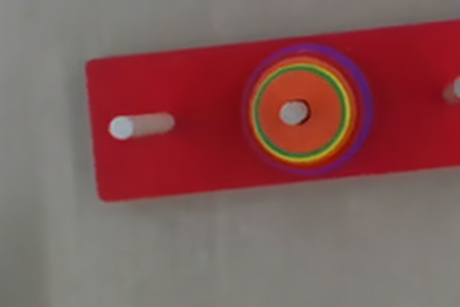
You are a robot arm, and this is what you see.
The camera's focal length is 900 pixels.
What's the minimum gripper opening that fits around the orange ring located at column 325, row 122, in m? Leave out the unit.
0.032
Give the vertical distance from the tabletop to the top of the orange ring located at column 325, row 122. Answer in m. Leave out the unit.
0.055
